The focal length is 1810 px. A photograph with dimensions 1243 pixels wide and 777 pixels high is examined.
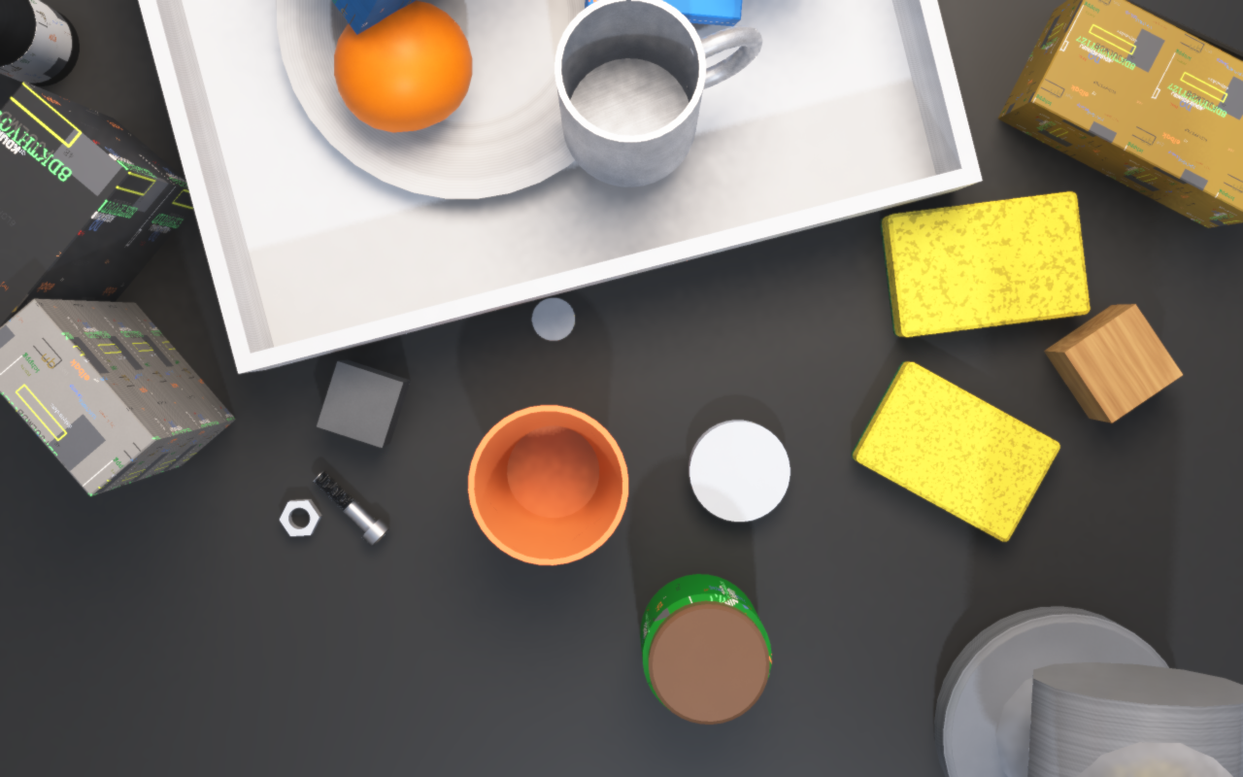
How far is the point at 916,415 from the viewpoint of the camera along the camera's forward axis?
99.7 centimetres

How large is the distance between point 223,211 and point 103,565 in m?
0.216

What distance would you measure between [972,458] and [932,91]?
201 mm

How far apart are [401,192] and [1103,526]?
438 millimetres

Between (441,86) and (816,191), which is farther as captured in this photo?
(816,191)

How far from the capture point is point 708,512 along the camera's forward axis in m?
1.024

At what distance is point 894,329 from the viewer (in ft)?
3.322

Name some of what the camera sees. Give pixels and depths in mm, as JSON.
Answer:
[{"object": "sponge", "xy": [985, 264], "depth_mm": 987}, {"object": "cap", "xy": [739, 470], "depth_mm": 1003}]

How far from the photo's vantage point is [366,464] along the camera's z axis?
1021 mm

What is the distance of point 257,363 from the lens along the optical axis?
3.097 feet

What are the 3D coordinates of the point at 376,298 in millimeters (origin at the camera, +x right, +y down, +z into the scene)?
(-137, -50, 1015)

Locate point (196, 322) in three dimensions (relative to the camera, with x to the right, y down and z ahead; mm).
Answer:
(-238, -37, 1018)

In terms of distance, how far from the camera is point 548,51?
1007 millimetres

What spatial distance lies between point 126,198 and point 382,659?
0.993 ft

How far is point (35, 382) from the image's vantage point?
2.747 ft

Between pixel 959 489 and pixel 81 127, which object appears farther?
pixel 959 489

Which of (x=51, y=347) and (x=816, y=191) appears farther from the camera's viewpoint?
(x=816, y=191)

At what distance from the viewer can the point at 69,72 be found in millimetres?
1011
